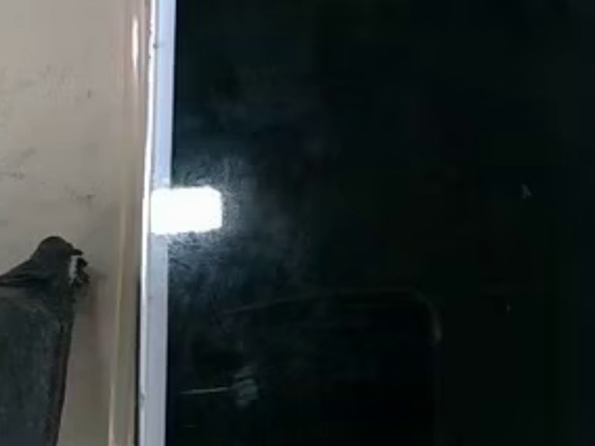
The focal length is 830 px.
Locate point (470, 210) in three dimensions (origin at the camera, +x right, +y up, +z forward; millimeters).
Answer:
(18, 1, 88)

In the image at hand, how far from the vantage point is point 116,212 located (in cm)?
10.3

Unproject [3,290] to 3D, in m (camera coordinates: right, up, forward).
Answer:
(-0.029, -0.007, 0.080)

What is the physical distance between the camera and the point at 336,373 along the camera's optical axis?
0.08 m

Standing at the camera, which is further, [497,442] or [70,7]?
[70,7]

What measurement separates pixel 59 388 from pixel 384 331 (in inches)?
1.37

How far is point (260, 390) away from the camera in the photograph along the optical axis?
84 millimetres

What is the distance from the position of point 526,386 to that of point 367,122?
32 millimetres

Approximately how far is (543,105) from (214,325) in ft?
0.14

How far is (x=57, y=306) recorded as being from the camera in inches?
3.26

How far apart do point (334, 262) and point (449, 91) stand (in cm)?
2.3

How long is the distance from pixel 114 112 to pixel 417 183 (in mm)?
41

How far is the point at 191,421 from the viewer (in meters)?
0.08

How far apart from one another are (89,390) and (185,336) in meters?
0.02

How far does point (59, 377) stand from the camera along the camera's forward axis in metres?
0.09

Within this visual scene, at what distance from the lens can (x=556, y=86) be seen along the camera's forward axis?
0.09 meters

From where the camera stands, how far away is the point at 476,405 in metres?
0.08

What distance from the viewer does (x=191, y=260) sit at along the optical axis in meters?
0.09

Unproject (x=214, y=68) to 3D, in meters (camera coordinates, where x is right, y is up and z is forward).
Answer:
(-0.009, 0.017, 0.091)

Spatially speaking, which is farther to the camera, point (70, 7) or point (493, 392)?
point (70, 7)
